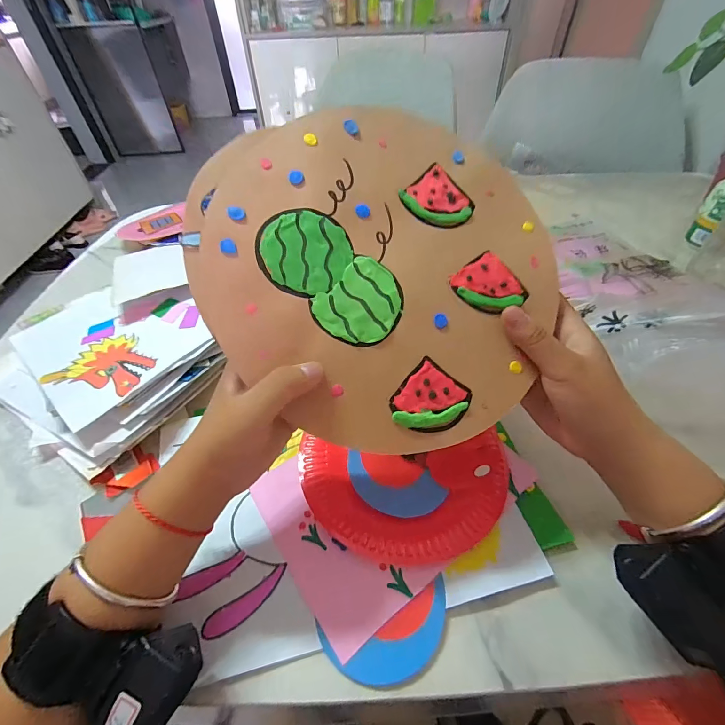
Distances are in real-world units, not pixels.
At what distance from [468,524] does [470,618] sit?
0.198ft

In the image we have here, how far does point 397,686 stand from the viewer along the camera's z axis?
0.224 metres

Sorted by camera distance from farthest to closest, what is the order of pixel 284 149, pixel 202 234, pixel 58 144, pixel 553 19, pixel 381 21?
pixel 58 144, pixel 381 21, pixel 553 19, pixel 284 149, pixel 202 234

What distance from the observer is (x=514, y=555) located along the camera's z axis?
26.4 cm

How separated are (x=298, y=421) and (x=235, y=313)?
0.076 m

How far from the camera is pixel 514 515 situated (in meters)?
0.282

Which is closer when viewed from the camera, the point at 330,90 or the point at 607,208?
the point at 607,208

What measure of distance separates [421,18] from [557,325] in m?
2.401

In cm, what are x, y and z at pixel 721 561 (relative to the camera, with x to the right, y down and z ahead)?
(21.5, 11.9, 21.1)

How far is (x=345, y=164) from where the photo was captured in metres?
0.244

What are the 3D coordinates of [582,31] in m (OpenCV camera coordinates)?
(1.030, -1.552, 1.650)

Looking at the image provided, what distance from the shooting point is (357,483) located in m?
0.293

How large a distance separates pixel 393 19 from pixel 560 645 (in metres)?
2.549

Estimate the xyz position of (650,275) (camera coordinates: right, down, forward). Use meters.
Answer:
(0.380, -0.115, 0.465)

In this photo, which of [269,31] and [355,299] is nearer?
[355,299]

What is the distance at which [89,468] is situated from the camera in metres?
0.313

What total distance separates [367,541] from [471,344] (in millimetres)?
164

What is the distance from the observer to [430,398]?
22.9cm

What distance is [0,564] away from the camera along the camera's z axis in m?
0.286

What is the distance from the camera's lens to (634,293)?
0.417 m

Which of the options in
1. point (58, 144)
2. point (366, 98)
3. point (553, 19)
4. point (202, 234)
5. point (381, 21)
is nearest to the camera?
point (202, 234)

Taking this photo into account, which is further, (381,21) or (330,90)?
(381,21)

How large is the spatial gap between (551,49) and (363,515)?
2336 millimetres
